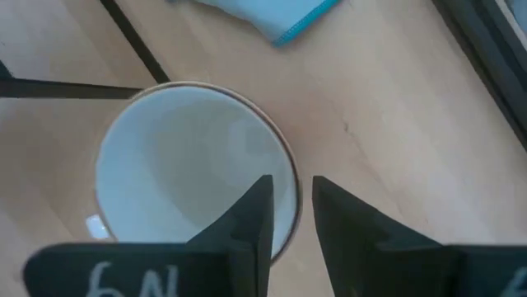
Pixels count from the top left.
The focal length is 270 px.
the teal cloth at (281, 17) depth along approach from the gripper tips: 115 millimetres
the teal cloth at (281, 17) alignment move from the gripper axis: right 2 millimetres / up 76 millimetres
